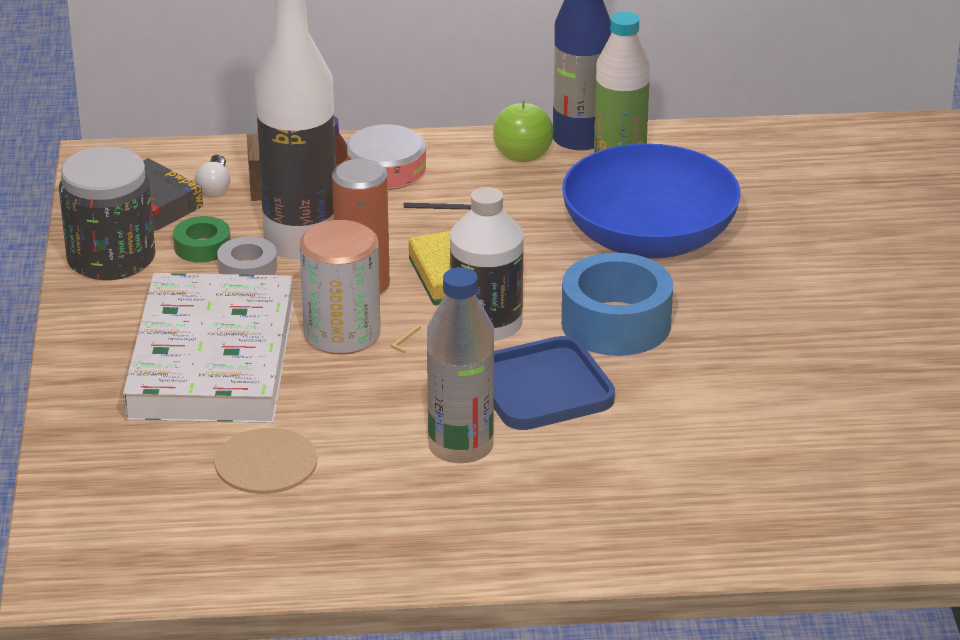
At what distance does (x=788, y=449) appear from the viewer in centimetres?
227.9

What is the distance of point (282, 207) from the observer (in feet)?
8.216

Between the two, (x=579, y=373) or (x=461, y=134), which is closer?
(x=579, y=373)

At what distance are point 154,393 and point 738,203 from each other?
0.631 metres

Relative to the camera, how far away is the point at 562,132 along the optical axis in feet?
8.890

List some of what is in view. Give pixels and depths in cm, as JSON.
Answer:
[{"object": "can", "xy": [391, 152], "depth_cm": 264.1}]

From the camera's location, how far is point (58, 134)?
4135mm

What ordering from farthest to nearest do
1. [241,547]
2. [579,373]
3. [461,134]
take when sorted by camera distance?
[461,134], [579,373], [241,547]

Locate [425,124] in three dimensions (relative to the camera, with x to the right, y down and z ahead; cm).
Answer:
(-6.7, -24.1, 310.8)

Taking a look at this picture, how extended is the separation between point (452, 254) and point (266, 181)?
23.0cm

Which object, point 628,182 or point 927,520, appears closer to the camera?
point 927,520

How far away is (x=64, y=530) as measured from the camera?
218.3cm

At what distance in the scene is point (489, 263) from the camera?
7.768 feet

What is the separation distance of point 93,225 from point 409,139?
0.377 m

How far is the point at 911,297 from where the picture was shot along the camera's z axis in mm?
2481

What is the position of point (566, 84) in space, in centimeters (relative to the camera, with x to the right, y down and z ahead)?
(9.2, -25.0, 267.3)

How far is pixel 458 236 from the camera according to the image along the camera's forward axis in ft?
7.795

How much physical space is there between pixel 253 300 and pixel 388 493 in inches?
11.60
